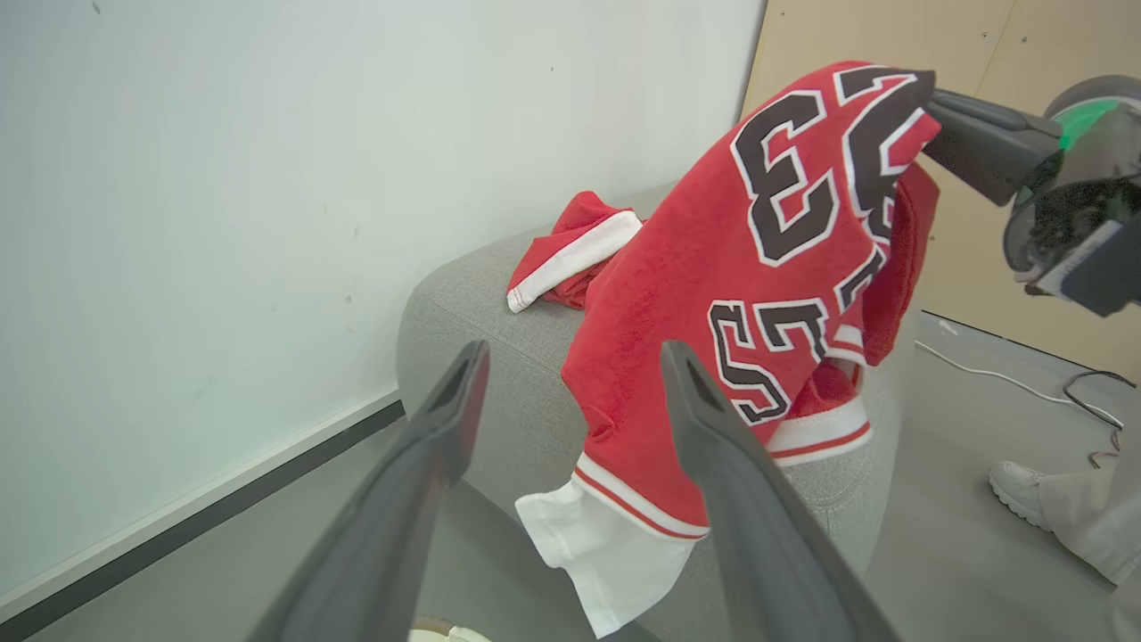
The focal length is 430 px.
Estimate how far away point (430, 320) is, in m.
0.50
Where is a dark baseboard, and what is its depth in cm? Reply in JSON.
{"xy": [180, 531], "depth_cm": 52.4}
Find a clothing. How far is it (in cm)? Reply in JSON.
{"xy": [767, 270], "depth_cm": 19.5}
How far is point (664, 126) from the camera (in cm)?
109.6
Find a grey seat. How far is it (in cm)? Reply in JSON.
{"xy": [532, 429], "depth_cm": 42.5}
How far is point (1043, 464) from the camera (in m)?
0.83
